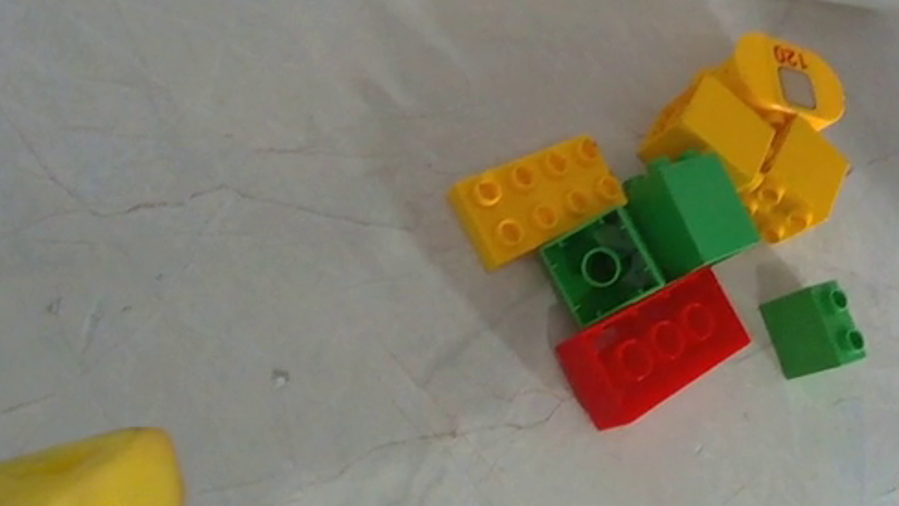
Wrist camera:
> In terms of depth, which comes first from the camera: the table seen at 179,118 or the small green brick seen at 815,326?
The table.
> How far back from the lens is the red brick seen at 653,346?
9 in.
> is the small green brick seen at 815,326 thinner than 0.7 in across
Nope.
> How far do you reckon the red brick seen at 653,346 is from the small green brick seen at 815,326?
3 in.
